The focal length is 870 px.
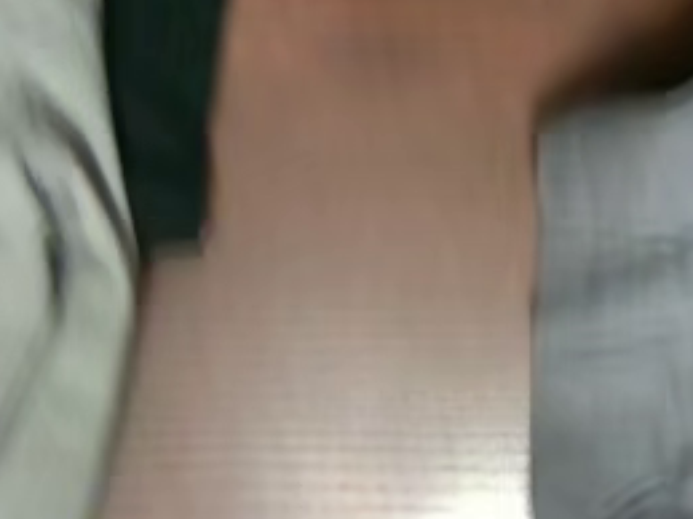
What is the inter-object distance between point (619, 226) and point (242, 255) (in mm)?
116

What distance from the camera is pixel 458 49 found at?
264mm

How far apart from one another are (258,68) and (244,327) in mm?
80

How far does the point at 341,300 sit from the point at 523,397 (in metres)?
0.07

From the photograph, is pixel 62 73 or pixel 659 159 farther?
pixel 62 73

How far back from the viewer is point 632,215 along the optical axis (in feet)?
0.77

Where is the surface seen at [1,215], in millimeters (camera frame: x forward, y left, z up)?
(253, 91, 12)

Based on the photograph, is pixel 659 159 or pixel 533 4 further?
pixel 533 4

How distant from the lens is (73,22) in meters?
0.25

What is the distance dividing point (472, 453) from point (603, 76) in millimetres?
127

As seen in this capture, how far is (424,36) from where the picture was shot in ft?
0.87

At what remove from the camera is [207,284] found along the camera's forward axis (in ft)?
0.93

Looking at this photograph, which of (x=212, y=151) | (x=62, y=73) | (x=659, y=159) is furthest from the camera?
(x=212, y=151)

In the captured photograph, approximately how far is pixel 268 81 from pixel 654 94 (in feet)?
0.39

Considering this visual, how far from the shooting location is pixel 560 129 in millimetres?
256

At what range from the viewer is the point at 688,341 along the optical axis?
9.60 inches

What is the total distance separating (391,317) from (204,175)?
7.1 centimetres

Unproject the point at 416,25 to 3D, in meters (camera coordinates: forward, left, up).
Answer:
(0.264, -0.022, 0.071)

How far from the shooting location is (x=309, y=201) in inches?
10.83

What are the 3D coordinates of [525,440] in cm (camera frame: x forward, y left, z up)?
(27.7, -5.9, -5.9)

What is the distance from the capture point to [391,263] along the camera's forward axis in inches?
10.81

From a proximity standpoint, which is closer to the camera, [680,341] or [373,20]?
[680,341]

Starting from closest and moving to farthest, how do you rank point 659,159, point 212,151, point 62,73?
point 659,159 → point 62,73 → point 212,151
